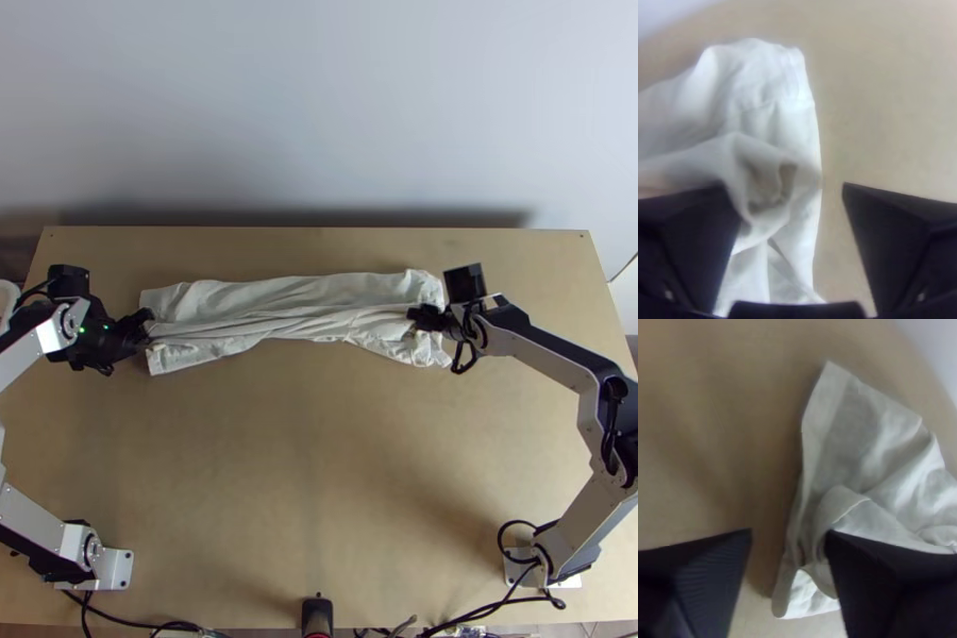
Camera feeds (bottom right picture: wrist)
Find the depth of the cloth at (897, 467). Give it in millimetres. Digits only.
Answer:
139
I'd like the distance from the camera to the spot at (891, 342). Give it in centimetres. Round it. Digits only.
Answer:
20
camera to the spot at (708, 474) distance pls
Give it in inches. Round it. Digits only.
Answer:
5
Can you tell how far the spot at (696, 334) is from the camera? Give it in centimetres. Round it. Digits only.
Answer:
11
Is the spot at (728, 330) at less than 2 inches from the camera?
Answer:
Nope
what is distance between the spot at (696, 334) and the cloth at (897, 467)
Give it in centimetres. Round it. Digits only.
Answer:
18
